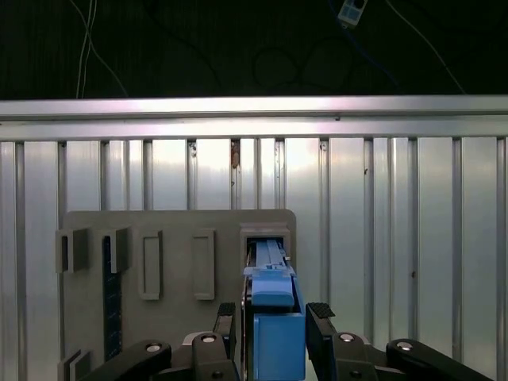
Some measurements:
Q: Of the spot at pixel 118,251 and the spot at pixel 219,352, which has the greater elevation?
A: It's the spot at pixel 219,352.
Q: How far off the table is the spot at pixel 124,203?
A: It's 0.0 cm up.
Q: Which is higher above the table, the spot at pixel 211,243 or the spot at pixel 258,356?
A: The spot at pixel 258,356 is higher.
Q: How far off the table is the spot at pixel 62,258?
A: Its height is 3.1 cm.
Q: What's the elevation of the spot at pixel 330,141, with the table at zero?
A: It's 0.0 cm up.
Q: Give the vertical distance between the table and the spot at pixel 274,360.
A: It's 16.3 cm up.
